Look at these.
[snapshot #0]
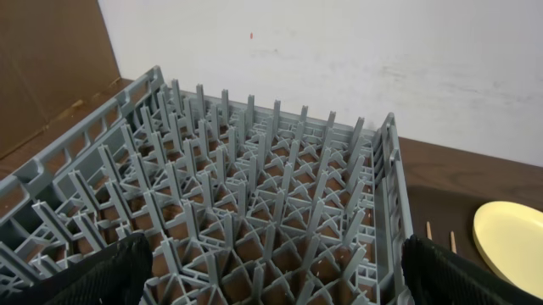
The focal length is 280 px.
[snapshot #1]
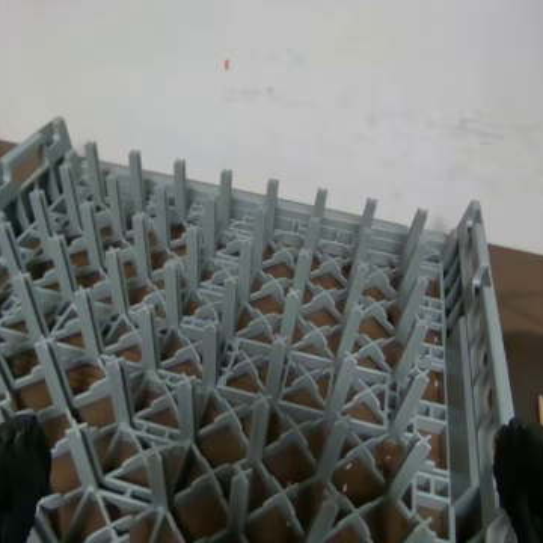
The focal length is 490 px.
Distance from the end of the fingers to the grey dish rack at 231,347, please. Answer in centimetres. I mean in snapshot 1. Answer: Approximately 35.7 centimeters
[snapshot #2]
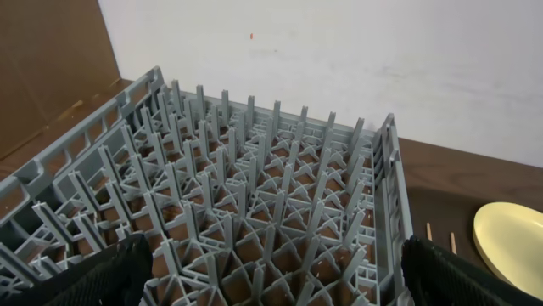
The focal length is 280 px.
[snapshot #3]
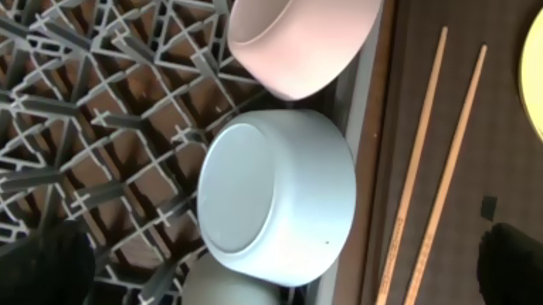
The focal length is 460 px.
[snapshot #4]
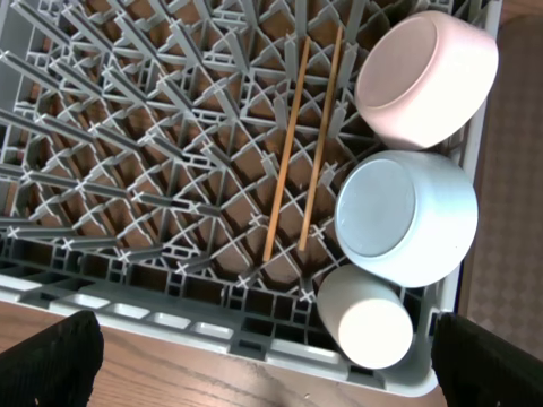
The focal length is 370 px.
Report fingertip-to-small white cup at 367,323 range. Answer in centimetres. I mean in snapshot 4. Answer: Approximately 21.0 centimeters
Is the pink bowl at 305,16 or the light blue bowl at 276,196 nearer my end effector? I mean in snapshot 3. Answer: The light blue bowl
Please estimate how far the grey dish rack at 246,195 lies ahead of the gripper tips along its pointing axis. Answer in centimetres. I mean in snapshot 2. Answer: Approximately 27.9 centimeters
